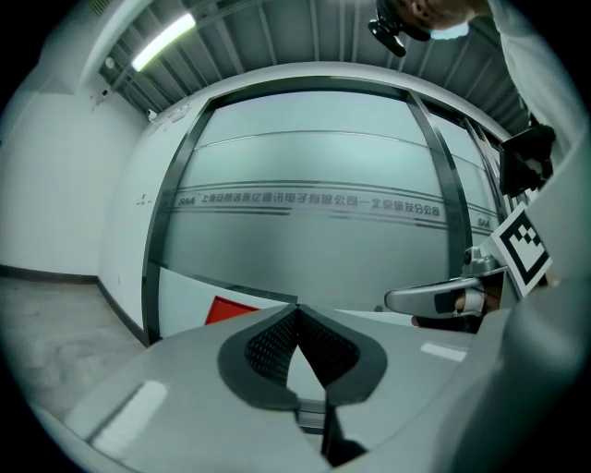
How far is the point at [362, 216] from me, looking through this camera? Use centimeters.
~66.9 centimeters
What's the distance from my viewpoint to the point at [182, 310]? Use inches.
~29.0 inches
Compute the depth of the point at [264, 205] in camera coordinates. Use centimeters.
~76.6 centimeters
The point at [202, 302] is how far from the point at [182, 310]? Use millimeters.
~232 millimeters
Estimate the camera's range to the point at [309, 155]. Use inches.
~30.8 inches
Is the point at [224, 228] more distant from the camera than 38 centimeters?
yes
